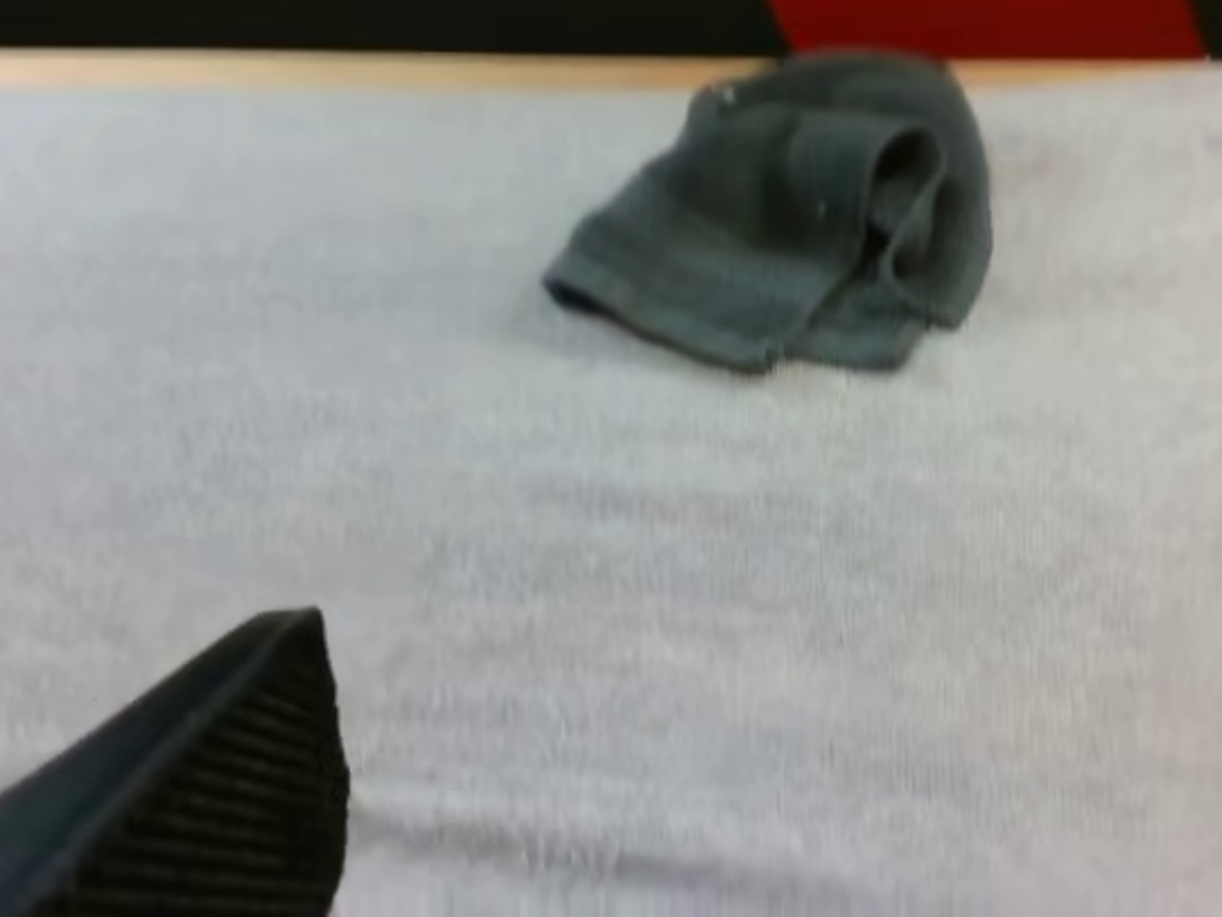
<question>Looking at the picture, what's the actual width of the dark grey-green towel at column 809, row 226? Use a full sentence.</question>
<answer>Edge to edge, the dark grey-green towel at column 809, row 226 spans 6.8 inches.</answer>
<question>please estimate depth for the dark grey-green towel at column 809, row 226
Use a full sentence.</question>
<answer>The camera's distance to the dark grey-green towel at column 809, row 226 comes out to 23.5 inches.</answer>
